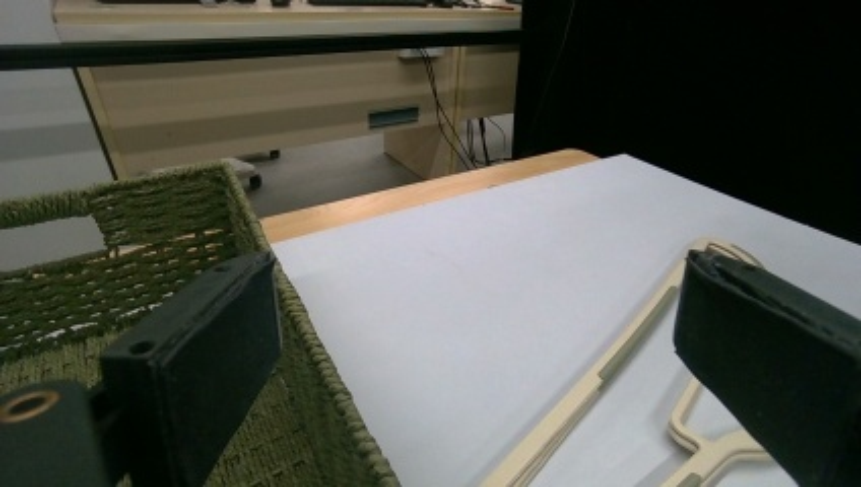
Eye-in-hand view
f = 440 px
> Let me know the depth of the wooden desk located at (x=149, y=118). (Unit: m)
Somewhere near 1.247 m.
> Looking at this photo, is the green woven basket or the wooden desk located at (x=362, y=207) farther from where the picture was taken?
The wooden desk is farther.
